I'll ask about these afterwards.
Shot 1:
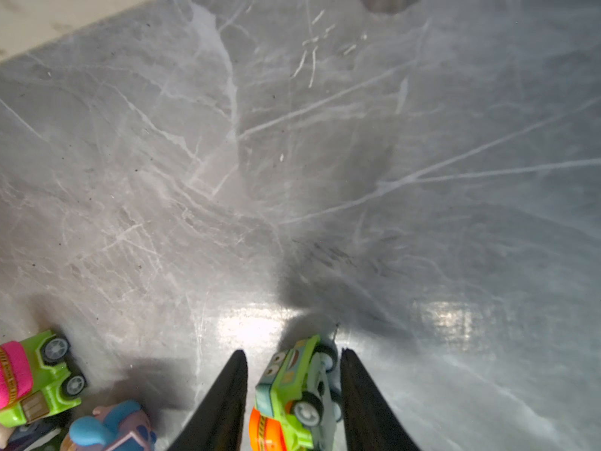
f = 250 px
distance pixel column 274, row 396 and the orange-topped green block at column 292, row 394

0.7 cm.

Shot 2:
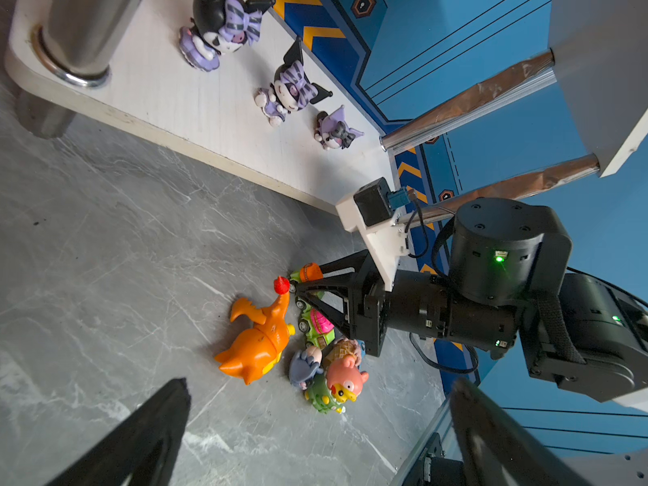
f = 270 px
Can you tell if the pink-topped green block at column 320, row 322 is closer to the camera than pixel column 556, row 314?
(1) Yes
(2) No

2

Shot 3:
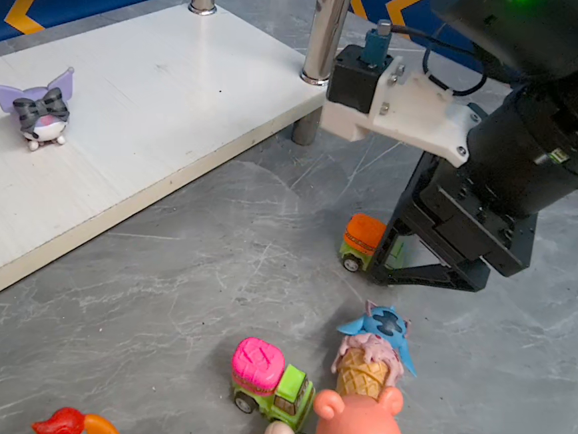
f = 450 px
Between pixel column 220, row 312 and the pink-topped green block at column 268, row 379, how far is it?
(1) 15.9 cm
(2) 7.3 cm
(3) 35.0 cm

2

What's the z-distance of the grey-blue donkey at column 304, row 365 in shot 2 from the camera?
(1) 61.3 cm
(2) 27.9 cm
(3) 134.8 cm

2

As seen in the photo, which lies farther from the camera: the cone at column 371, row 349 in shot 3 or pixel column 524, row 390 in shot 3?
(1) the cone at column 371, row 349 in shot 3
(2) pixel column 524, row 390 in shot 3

2

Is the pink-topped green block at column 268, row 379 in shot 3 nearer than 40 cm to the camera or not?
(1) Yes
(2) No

1

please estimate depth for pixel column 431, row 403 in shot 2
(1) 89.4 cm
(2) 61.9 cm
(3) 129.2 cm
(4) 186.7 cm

2

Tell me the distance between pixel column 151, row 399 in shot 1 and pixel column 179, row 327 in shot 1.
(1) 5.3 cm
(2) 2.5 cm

1

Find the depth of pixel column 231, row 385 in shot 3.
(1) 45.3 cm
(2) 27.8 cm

2

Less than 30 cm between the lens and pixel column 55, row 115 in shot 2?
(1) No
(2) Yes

2

